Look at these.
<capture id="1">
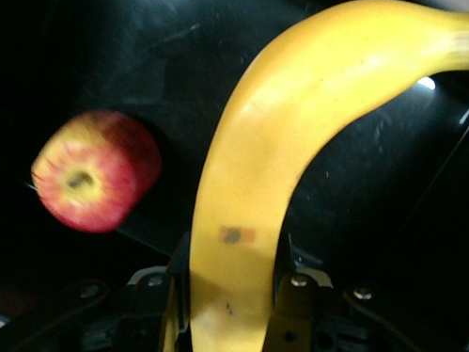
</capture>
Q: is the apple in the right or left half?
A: left
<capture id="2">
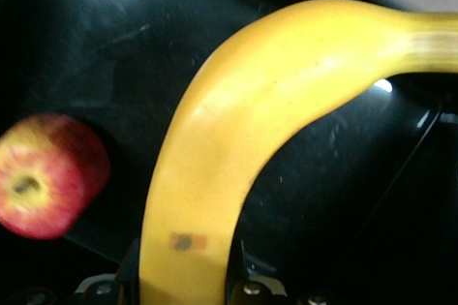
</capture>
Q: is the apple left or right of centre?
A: left
